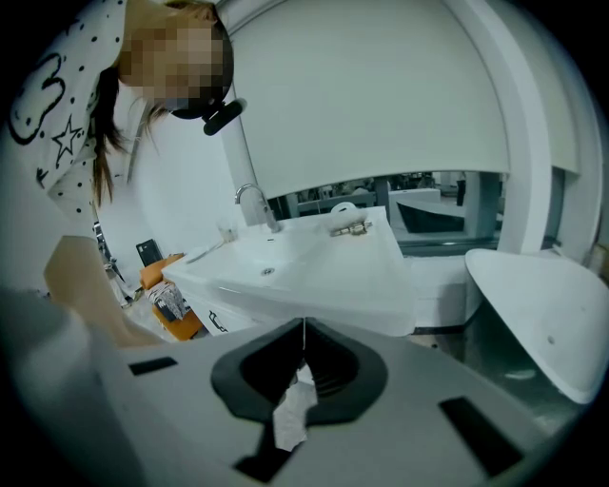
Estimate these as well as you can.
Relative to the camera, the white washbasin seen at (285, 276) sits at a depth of 53.9cm.
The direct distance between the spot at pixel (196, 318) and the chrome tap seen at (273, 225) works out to 100.5cm.
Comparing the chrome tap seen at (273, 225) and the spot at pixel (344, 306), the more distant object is the chrome tap seen at (273, 225).
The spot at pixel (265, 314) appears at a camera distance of 25.5cm.
